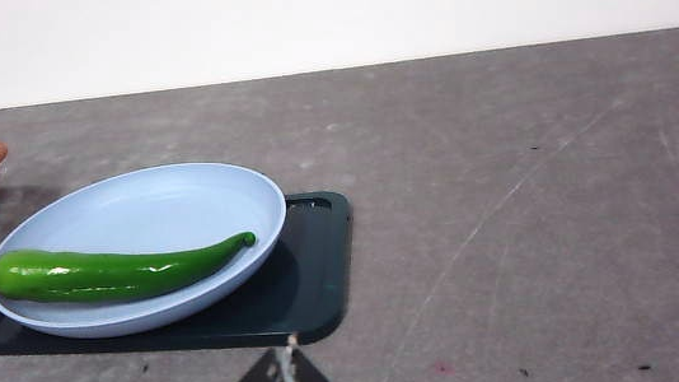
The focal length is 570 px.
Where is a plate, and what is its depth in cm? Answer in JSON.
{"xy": [183, 206], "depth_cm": 45.0}
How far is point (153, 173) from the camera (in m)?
0.468
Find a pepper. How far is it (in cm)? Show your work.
Pixel: (22, 274)
Endpoints: (114, 254), (117, 299)
Apparent size = √((117 − 114)² + (299 − 254)²) = 45 px
Actual size ≈ 2.8 cm
Distance = focal length × actual size ÷ apparent size = 570 × 2.8 ÷ 45 = 35.5 cm
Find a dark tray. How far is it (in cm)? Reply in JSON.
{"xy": [295, 293], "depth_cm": 35.1}
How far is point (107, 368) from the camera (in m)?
0.324
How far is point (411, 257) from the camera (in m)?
0.366
